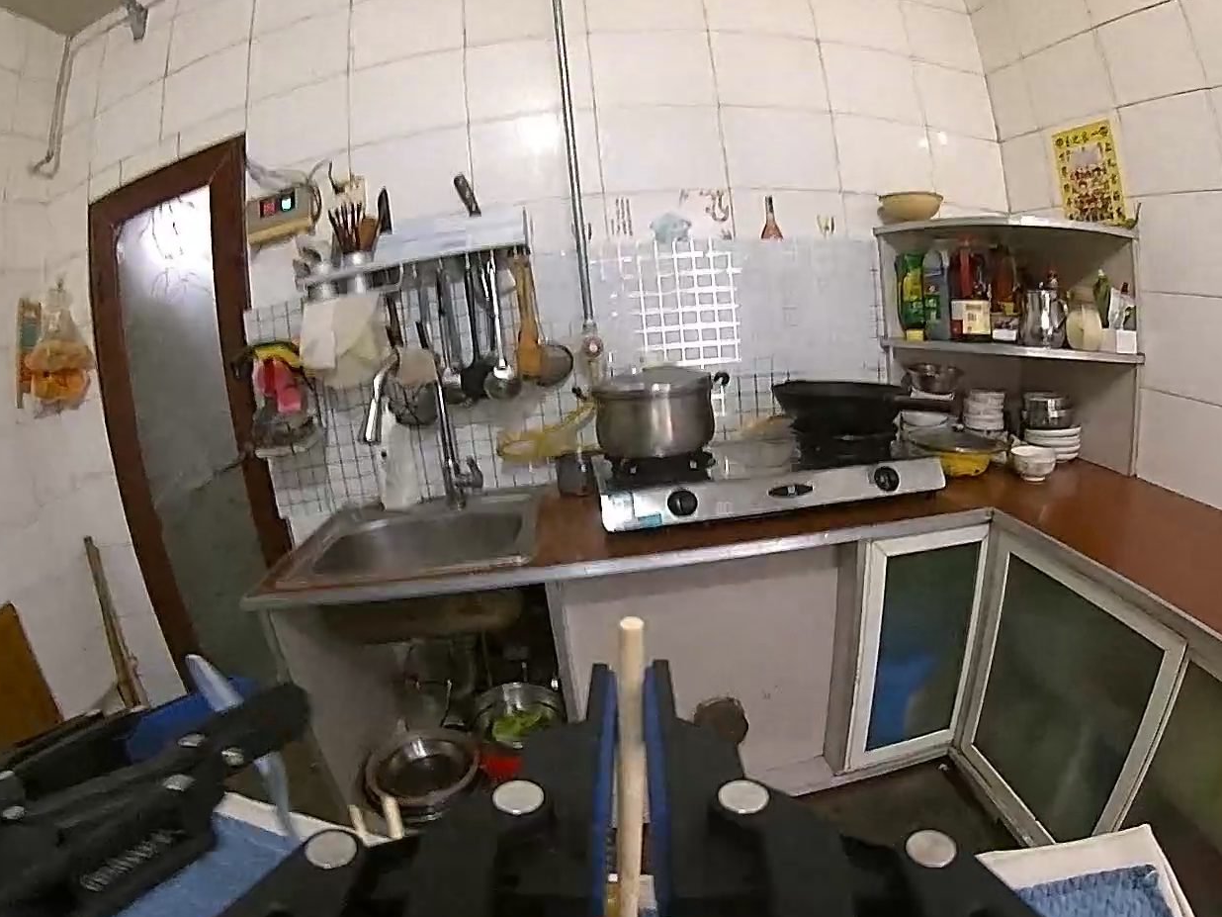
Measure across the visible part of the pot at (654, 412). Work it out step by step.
Actual size ≈ 23.3 cm
Edges: (596, 419), (711, 405)
Apparent size = √((711 − 596)² + (419 − 405)²) = 116 px
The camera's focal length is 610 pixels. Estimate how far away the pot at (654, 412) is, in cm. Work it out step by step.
Depth = focal length × actual size ÷ apparent size = 610 × 23.3 ÷ 116 = 122.5 cm
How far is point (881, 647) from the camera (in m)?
1.19
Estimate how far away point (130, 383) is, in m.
1.40
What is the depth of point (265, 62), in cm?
114.8
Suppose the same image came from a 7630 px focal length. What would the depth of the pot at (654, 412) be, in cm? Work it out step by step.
Depth = focal length × actual size ÷ apparent size = 7630 × 23.3 ÷ 116 = 1532.6 cm
